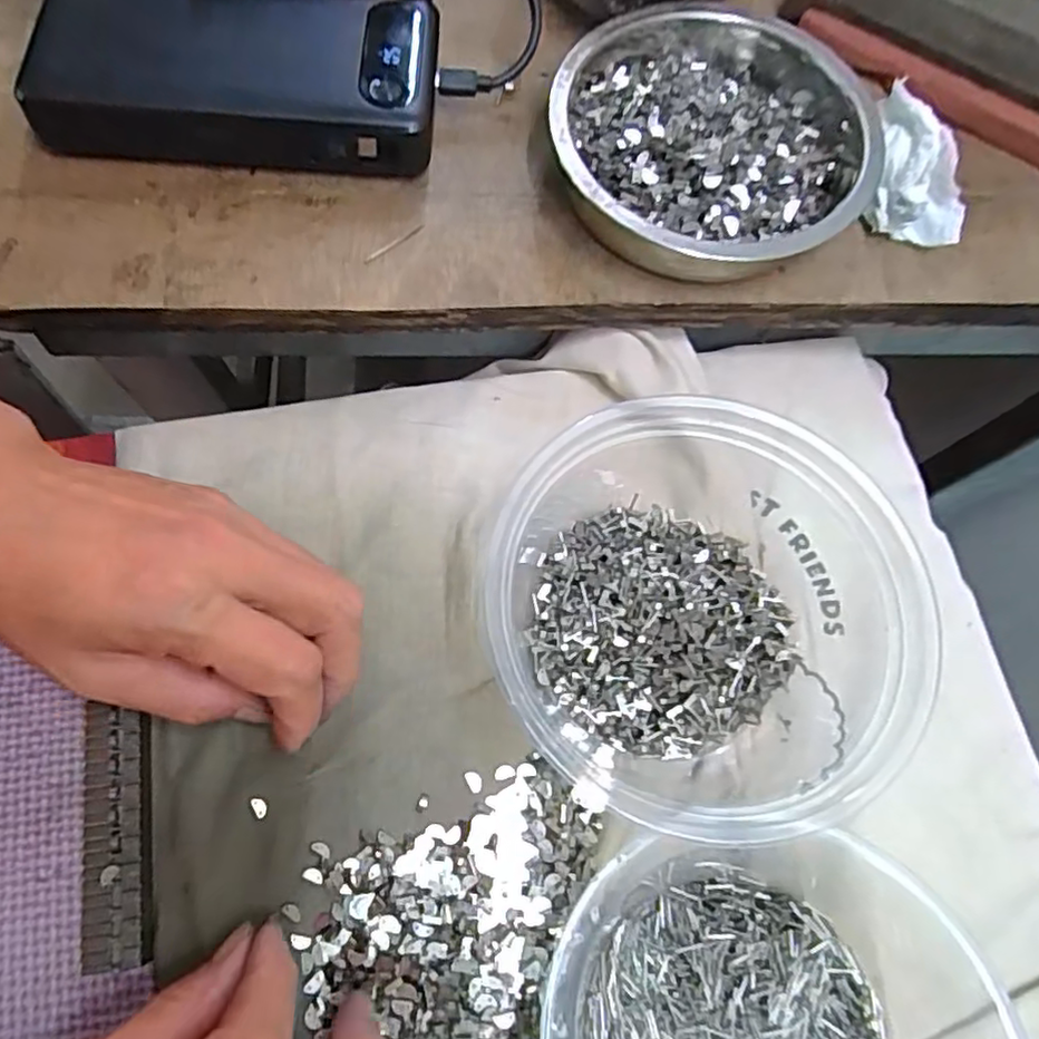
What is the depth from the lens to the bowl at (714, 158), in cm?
27.4
